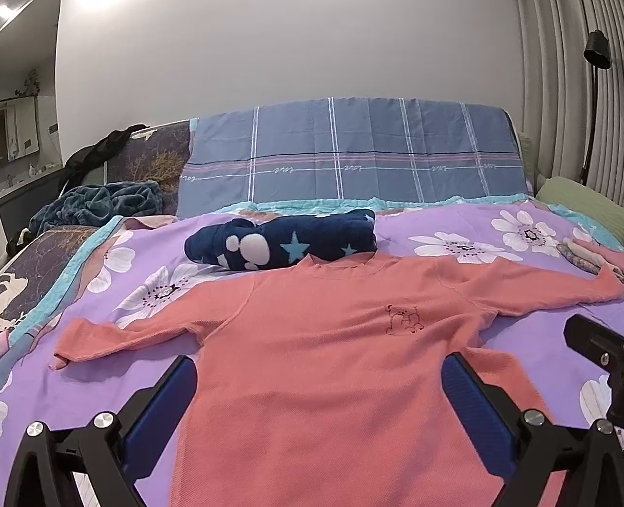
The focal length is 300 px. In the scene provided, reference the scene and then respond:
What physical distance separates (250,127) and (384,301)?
38.17 inches

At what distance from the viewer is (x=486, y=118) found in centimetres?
110.5

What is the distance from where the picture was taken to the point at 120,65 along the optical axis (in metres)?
1.085

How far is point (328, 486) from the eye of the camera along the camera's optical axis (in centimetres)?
18.4

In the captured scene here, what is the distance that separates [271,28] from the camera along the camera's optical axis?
3.581 ft

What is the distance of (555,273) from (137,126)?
5.245ft

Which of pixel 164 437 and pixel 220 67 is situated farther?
pixel 220 67

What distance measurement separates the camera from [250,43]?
3.669 feet

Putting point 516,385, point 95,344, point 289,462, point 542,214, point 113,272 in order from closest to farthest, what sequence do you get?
point 289,462
point 516,385
point 95,344
point 113,272
point 542,214

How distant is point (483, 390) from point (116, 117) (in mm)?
1761

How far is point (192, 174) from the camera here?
1.001 meters

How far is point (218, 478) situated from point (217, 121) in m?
1.227

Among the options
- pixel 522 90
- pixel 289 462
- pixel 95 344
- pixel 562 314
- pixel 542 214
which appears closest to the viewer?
pixel 289 462

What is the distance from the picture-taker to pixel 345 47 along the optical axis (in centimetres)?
114.3

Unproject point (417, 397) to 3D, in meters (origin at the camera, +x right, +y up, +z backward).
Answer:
(0.101, -0.138, -0.247)

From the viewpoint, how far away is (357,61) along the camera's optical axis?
1.172 meters

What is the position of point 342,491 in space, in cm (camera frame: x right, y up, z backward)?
(2.3, -19.0, -17.8)

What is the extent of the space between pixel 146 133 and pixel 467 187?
4.587 feet

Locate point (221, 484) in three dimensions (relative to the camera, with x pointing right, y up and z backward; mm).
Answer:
(-79, -194, -185)

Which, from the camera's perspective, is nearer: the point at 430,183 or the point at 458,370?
the point at 458,370

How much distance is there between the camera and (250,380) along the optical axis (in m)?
0.291

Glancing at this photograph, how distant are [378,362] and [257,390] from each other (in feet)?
0.439

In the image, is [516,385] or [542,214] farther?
[542,214]
